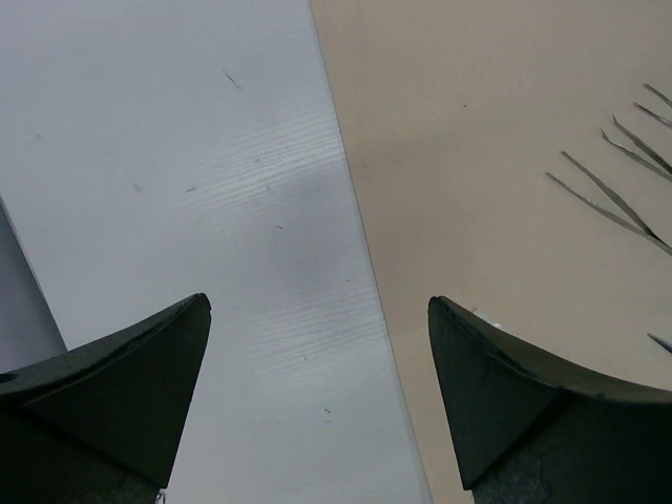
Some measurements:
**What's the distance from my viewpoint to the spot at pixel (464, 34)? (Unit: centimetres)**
about 30.7 cm

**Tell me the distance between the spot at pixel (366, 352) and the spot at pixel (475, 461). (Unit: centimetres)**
about 24.7 cm

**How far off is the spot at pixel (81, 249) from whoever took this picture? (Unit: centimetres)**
about 32.0 cm

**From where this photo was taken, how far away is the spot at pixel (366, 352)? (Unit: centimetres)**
about 34.7 cm

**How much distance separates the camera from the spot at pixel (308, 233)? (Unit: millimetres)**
about 327 mm

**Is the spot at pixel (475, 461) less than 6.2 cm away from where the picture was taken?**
no

